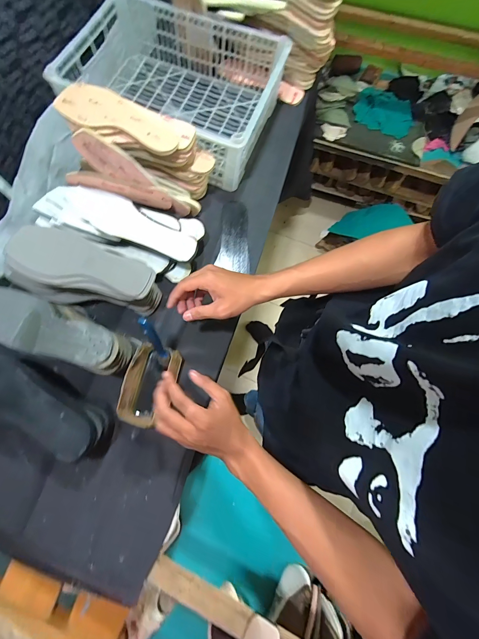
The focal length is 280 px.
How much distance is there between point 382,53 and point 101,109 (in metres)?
0.873

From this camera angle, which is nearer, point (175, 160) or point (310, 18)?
point (175, 160)

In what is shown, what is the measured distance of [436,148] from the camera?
0.976 m

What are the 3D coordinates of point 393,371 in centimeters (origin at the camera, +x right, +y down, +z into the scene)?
(12.9, 3.9, 27.0)

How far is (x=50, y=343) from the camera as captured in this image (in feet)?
1.363

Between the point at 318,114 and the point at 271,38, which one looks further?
the point at 318,114

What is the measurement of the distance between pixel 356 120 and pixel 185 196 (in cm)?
82.3

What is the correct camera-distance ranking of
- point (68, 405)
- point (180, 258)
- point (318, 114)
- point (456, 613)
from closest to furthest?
point (456, 613), point (68, 405), point (180, 258), point (318, 114)

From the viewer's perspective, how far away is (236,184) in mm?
601

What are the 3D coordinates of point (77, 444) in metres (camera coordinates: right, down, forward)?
(-0.241, 0.174, 0.412)

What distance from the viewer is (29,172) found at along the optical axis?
65.3 cm

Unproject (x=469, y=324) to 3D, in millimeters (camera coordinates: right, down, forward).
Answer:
(165, -2, 231)

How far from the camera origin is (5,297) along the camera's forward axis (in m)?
0.422

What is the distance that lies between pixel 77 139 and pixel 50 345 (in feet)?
1.158

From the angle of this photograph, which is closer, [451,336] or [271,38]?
[451,336]

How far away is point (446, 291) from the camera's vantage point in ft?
0.838

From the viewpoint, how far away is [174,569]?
525mm

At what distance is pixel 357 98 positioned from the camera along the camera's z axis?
38.00 inches

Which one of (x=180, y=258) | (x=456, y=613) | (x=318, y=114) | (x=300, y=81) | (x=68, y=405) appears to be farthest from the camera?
(x=318, y=114)

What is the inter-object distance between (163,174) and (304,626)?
94.3 centimetres

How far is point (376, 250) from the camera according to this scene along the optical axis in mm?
401

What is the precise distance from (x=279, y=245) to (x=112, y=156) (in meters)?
1.188

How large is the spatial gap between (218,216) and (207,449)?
17.45 inches
